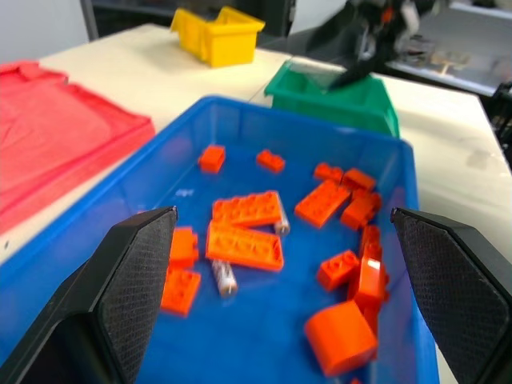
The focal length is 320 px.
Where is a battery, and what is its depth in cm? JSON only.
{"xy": [225, 276], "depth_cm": 23.3}
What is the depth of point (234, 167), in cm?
35.6
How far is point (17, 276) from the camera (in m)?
0.173
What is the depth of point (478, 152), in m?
0.478
